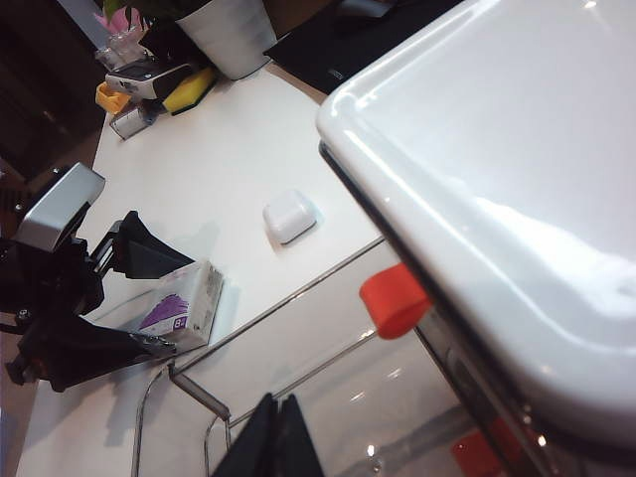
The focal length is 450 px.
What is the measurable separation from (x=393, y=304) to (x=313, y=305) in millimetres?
216

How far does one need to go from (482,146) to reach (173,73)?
968 millimetres

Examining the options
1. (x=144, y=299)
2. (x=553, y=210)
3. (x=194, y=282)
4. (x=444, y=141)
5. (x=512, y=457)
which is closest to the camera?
(x=553, y=210)

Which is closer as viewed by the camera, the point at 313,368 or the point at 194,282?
the point at 313,368

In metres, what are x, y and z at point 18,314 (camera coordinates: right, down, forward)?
(-0.220, 0.056, 0.327)

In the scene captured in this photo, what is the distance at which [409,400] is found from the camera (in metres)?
0.238

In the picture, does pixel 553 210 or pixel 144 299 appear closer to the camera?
pixel 553 210

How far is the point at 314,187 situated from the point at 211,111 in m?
0.433

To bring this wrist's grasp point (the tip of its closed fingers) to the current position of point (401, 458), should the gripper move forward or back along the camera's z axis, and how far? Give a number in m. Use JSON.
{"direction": "forward", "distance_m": 0.123}

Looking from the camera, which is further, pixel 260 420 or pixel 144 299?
pixel 144 299

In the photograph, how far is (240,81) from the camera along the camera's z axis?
0.830m

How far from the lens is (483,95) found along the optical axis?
106 millimetres

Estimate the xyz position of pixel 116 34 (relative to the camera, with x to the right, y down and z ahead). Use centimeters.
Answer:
(-51.8, -50.8, 113.7)

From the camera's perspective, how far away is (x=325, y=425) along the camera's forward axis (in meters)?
0.252

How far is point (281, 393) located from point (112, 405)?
161 mm

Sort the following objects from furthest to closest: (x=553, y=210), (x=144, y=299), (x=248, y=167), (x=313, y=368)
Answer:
(x=248, y=167), (x=144, y=299), (x=313, y=368), (x=553, y=210)

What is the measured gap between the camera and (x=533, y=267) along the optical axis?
0.070 meters

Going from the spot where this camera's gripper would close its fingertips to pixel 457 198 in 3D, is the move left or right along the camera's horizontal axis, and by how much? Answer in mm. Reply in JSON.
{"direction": "right", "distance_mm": 35}

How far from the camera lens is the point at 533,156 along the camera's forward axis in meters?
0.084

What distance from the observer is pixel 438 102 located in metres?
0.114

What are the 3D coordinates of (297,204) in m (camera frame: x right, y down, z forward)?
(-0.023, -0.028, 0.389)

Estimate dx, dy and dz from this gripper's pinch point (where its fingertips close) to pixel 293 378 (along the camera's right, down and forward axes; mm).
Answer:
(-10, 52, 191)

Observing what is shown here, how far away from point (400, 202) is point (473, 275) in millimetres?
26

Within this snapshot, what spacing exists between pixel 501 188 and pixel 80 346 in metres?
0.322

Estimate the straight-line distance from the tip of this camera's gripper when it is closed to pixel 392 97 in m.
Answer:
0.088

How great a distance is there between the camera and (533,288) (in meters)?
0.068

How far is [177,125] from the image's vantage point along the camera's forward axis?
0.835 m
